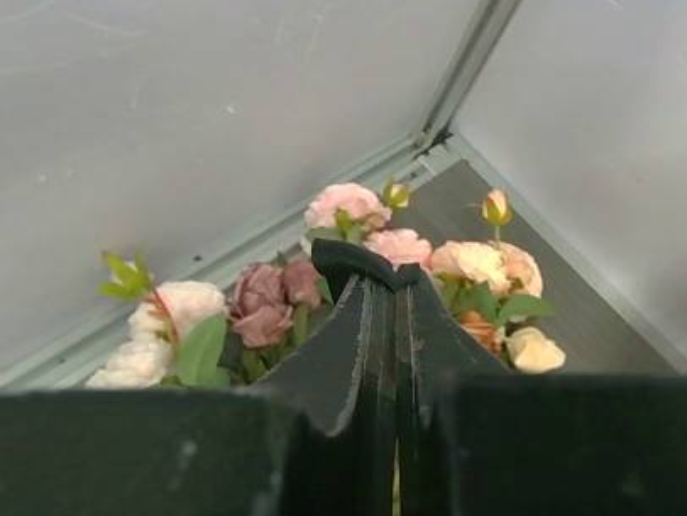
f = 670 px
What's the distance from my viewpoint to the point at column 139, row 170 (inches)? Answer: 17.7 in
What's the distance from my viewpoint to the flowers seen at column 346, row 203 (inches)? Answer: 23.2 in
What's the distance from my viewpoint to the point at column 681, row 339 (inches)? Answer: 26.5 in
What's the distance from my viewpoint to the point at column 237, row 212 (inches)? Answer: 23.6 in
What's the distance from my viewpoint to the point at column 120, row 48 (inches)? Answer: 13.9 in
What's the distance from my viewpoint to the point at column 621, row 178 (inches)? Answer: 25.1 in
